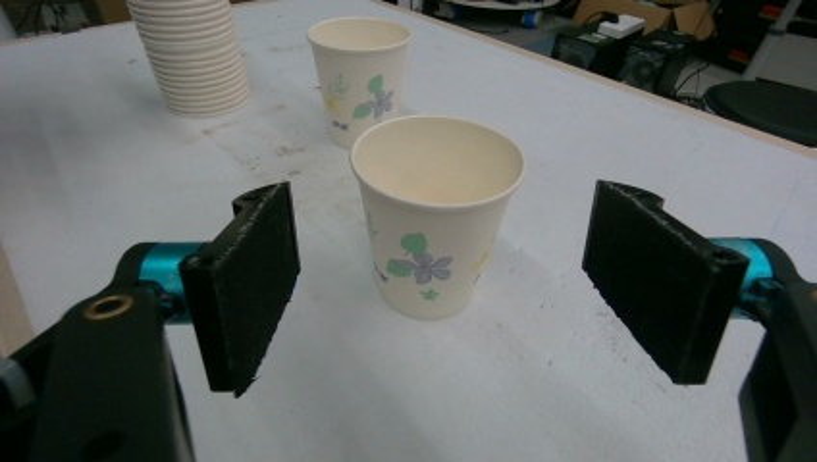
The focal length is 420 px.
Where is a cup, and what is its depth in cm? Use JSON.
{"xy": [438, 166], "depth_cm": 21.1}
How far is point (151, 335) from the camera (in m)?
0.06
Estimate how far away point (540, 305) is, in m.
0.22
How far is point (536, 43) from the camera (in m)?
2.42
